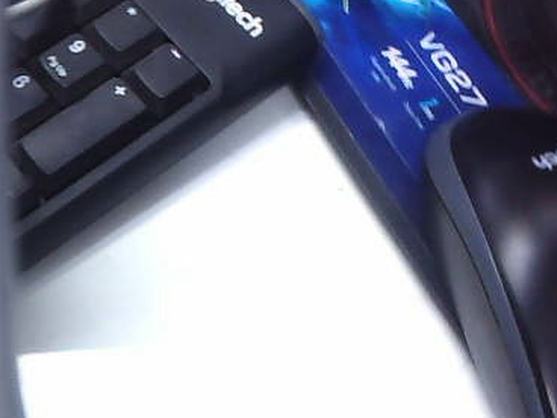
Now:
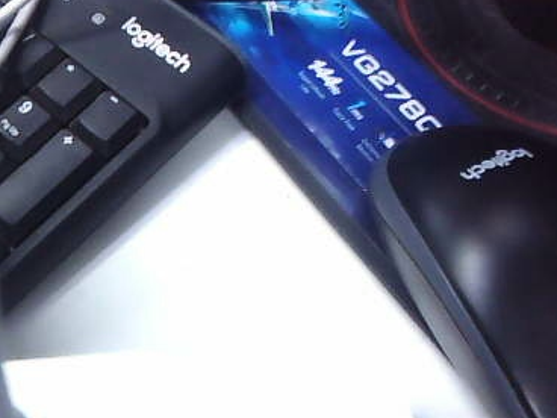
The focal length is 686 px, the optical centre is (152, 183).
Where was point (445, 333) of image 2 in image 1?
[474, 324]
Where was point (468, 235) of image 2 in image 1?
[520, 223]
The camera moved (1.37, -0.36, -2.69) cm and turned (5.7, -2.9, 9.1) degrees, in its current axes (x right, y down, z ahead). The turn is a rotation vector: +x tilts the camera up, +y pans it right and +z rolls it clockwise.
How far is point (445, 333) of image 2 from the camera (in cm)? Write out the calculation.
Same point in image 1: (474, 324)
Lens distortion: small
Corrected for the turn = (474, 324) rotated by (-5.7, 2.9, -9.1) degrees = (550, 343)
Disparity in x = 550 - 445 = 105 px
Pixels from centre = 550 - 152 = 398 px
Depth = (focal length * move right - pixels from centre * move ahead) / disparity = (686 * 1.37 - 398 * (-2.69)) / 105 = (939.82 - (-1070.62)) / 105 = 2010.44 / 105 = 19.1 cm
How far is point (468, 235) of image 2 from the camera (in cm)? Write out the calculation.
Same point in image 1: (520, 223)
Lens distortion: small
Corrected for the turn = (520, 223) rotated by (-5.7, 2.9, -9.1) degrees = (576, 230)
Disparity in x = 576 - 468 = 108 px
Pixels from centre = 576 - 152 = 424 px
Depth = (focal length * move right - pixels from centre * move ahead) / disparity = (686 * 1.37 - 424 * (-2.69)) / 108 = (939.82 - (-1140.56)) / 108 = 2080.38 / 108 = 19.3 cm
